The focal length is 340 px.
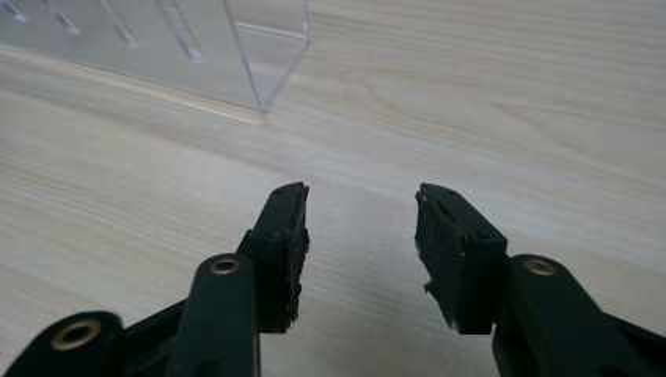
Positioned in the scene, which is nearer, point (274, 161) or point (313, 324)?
point (313, 324)

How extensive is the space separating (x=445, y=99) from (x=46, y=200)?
21.0cm

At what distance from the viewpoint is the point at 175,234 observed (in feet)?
0.503

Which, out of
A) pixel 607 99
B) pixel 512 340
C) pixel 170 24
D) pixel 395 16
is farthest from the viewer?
pixel 395 16

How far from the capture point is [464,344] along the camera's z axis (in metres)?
0.126

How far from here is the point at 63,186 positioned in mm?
169

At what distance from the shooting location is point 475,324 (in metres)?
0.077

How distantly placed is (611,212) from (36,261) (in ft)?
0.835

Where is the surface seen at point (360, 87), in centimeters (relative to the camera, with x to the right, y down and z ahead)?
(1.6, -5.7, 19.4)

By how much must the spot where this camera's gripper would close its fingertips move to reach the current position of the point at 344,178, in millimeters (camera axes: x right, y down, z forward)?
(-3, -11, 52)

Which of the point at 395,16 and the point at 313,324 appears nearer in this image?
the point at 313,324

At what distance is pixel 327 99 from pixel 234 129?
53 millimetres

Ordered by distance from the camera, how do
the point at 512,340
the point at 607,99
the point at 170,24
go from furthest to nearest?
the point at 607,99
the point at 170,24
the point at 512,340

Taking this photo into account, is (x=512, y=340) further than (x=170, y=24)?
No

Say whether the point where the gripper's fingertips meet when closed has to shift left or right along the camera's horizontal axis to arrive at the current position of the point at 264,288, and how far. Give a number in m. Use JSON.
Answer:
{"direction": "left", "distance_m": 0.023}

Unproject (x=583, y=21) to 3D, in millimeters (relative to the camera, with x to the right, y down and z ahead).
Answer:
(159, -106, 214)

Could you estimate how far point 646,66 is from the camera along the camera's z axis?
19.2cm

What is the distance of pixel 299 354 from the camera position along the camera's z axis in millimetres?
127

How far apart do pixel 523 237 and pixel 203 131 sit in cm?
16.4

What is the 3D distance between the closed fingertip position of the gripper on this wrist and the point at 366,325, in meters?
0.050

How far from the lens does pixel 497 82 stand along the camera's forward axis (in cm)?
19.1

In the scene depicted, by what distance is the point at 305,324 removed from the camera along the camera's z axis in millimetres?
132

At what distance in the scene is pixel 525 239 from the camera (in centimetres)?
14.5

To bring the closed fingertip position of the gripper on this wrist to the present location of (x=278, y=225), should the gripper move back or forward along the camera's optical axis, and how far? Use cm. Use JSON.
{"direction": "back", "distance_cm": 3.8}

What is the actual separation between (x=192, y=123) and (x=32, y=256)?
0.094m

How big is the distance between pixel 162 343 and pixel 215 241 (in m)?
0.091

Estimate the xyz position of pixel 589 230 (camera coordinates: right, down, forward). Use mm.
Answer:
(110, 18, 145)
